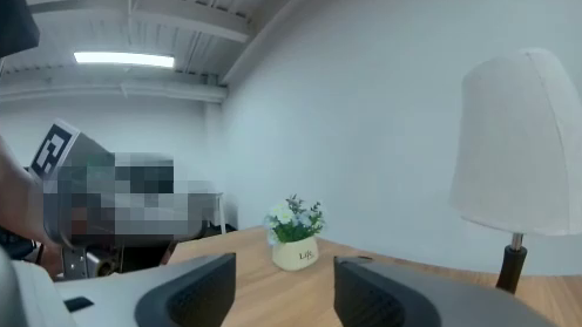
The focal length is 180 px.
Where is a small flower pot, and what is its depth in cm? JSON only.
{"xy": [289, 256], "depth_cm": 41.6}
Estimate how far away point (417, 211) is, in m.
0.762
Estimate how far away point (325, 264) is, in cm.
42.9
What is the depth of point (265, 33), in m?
1.617
